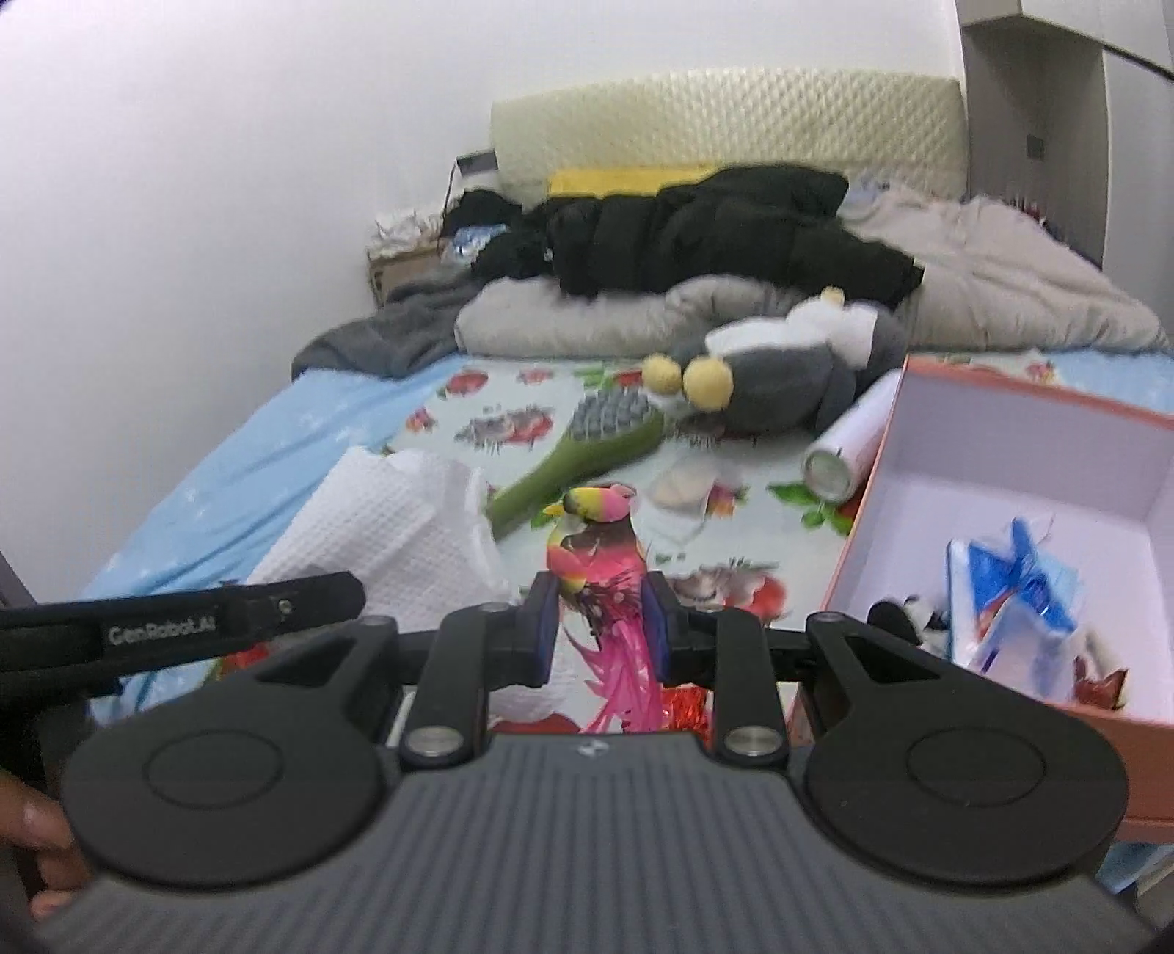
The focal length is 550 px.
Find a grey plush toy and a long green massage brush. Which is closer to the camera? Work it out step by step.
Grey plush toy: at (764, 376), depth ≈ 50.4 cm
Long green massage brush: at (613, 428), depth ≈ 57.0 cm
Depths: 50.4 < 57.0
Closer to the camera: grey plush toy
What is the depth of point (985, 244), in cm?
87.7
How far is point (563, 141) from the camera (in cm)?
186.7
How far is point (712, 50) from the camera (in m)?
1.598
